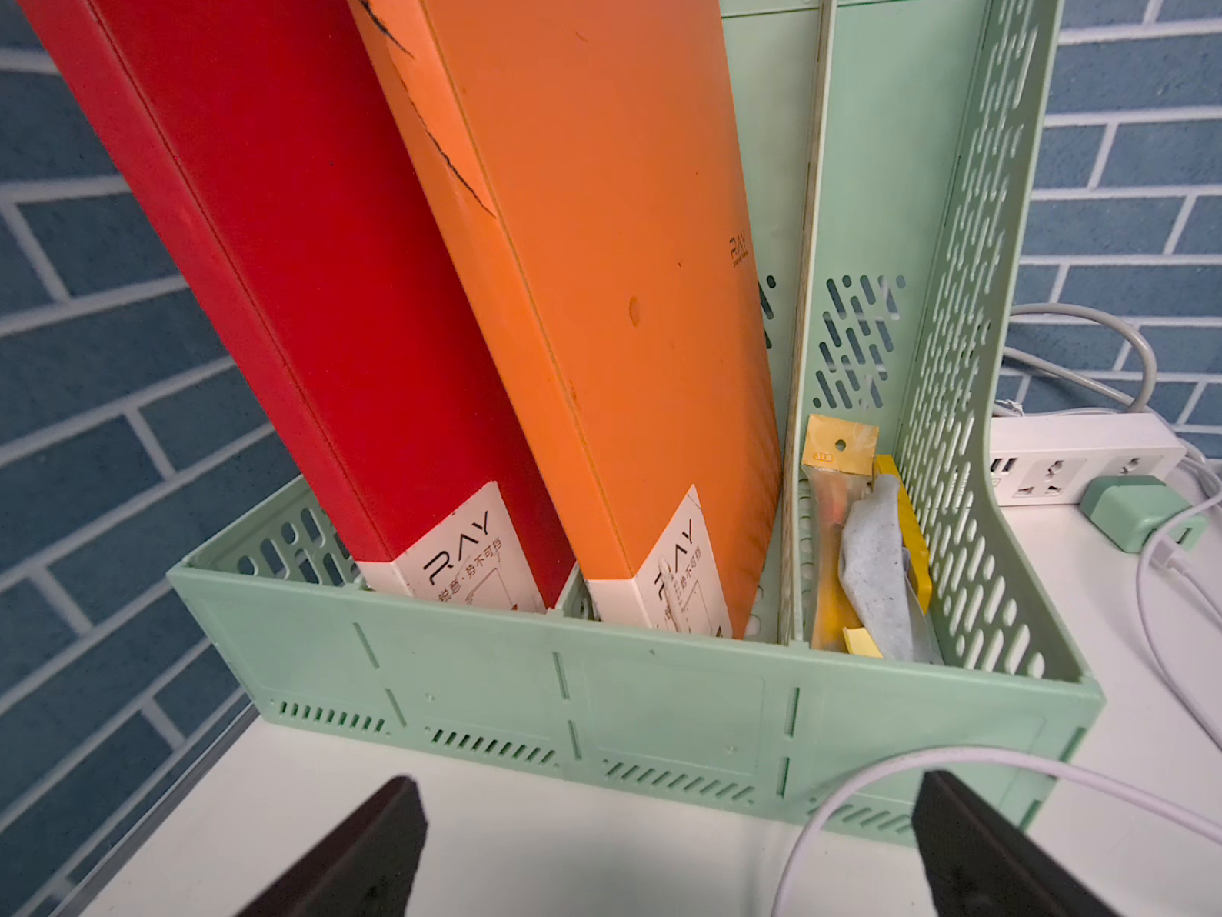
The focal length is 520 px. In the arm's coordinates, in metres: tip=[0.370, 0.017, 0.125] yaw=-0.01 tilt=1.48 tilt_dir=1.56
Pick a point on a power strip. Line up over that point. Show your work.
Power strip: pixel (1047, 450)
Where the gripper would land: below the picture
Offset right in the picture ≈ 0.240 m
Offset up in the picture ≈ 0.237 m
Picture right, in the arm's axes = (cos(yaw), sin(yaw)) = (cos(-0.01), sin(-0.01)) = (1.000, -0.010)
Picture up, in the arm's axes = (-sin(yaw), cos(yaw)) = (0.010, 1.000)
Move = offset right · picture right + offset up · picture up = 0.240 · (1.000, -0.010) + 0.237 · (0.010, 1.000) = (0.242, 0.235) m
Target = tip + move = (0.370, 0.017) + (0.242, 0.235) = (0.612, 0.252) m
Length of the move = √(0.242² + 0.235²) = 0.337 m
Already lined up (within 0.02 m)? 0.337 ≥ 0.02, so no
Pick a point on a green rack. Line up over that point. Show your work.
Green rack: pixel (888, 95)
Where the gripper would land: below the picture
Offset right in the picture ≈ 0.123 m
Offset up in the picture ≈ 0.296 m
Picture right, in the arm's axes = (cos(yaw), sin(yaw)) = (cos(-0.01), sin(-0.01)) = (1.000, -0.010)
Picture up, in the arm's axes = (-sin(yaw), cos(yaw)) = (0.010, 1.000)
Move = offset right · picture right + offset up · picture up = 0.123 · (1.000, -0.010) + 0.296 · (0.010, 1.000) = (0.126, 0.295) m
Target = tip + move = (0.370, 0.017) + (0.126, 0.295) = (0.496, 0.312) m
Length of the move = √(0.126² + 0.295²) = 0.321 m
Already lined up (within 0.02 m)? 0.321 ≥ 0.02, so no
